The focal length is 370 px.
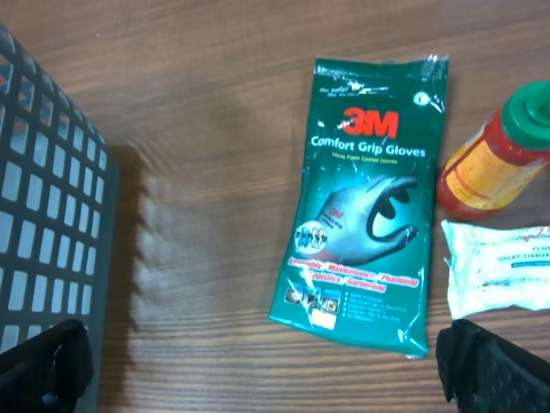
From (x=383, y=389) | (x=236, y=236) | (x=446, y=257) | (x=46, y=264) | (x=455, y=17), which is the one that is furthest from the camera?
(x=455, y=17)

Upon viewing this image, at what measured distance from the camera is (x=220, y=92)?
447 mm

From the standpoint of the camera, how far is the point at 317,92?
0.405 m

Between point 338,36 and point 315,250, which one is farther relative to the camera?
point 338,36

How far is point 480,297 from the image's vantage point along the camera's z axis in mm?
307

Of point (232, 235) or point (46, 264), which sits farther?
point (232, 235)

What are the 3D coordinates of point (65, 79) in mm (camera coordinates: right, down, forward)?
(-283, -172, 498)

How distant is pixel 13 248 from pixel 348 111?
1.052 ft

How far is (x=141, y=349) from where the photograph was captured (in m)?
0.368

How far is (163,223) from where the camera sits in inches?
16.02

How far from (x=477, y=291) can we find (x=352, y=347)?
11.6 cm

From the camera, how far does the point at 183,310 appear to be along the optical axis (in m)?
0.373

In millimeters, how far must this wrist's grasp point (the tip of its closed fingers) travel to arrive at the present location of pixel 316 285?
249

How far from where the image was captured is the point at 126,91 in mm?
473

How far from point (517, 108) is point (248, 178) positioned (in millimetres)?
254

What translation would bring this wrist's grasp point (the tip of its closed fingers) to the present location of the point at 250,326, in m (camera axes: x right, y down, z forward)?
(-0.022, 0.081, 0.262)

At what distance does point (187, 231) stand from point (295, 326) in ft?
0.501

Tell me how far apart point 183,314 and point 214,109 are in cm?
23.5

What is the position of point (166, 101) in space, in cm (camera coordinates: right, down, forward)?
(-13.4, -12.9, 45.7)

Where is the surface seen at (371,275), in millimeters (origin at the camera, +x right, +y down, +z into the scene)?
(87, 62, 334)

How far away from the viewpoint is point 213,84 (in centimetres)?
45.3

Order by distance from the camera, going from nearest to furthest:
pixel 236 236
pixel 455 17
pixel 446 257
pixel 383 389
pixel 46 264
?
pixel 46 264 < pixel 383 389 < pixel 446 257 < pixel 236 236 < pixel 455 17

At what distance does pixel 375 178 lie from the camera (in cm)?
36.3

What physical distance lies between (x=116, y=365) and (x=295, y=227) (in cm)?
22.6

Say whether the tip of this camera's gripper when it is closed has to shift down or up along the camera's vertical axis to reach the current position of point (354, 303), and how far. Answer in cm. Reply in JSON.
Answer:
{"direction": "down", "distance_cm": 5.2}

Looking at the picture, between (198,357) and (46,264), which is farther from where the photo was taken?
(198,357)

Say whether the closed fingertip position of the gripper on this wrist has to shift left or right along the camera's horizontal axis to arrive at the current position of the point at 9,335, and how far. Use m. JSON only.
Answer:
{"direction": "left", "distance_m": 0.178}
